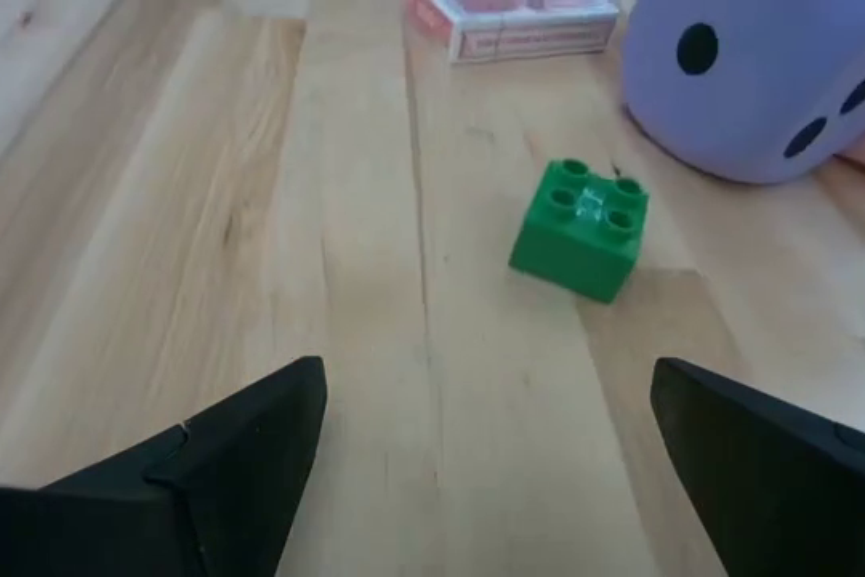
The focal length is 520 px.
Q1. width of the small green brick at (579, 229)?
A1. 0.032 meters

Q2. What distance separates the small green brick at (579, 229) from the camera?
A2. 0.143 meters

